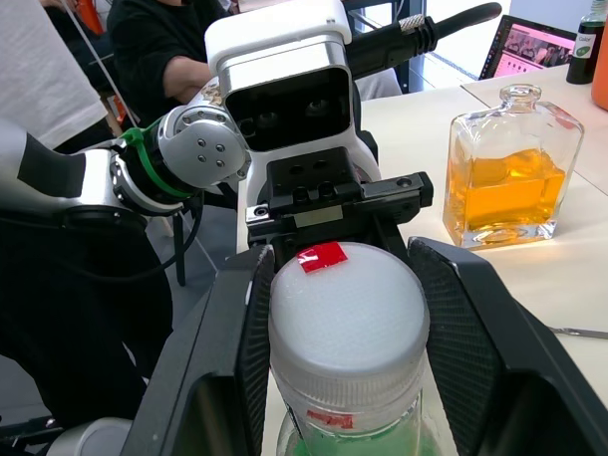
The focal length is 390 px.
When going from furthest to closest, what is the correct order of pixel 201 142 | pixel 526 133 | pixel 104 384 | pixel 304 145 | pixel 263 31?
pixel 104 384 → pixel 526 133 → pixel 201 142 → pixel 304 145 → pixel 263 31

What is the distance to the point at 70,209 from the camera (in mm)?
280

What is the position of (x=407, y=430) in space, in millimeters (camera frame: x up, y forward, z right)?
(-52, 99, 26)

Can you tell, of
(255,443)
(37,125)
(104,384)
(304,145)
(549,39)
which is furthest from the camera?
(549,39)

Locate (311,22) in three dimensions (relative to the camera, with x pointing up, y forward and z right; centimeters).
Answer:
(6.0, 11.3, 0.2)

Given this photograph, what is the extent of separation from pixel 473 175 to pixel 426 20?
227 millimetres

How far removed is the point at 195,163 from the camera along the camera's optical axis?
0.816 ft

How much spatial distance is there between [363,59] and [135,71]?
98.1 cm

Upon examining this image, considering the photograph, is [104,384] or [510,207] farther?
[104,384]

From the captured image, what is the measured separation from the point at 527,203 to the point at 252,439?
349mm

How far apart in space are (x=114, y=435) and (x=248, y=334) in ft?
1.39

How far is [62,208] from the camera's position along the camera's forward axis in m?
0.28

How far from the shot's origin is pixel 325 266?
9.3 centimetres

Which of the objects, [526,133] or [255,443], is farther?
[526,133]

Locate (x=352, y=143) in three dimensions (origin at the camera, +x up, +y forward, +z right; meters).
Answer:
(0.034, 0.157, 0.019)

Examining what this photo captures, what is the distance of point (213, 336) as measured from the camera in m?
0.06

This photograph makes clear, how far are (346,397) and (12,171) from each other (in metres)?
0.28

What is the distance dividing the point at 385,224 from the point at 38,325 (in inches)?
25.10

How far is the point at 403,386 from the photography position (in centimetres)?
8.3

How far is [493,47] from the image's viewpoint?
1.01 metres

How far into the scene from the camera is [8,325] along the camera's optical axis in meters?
0.57

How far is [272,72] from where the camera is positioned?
0.371 ft
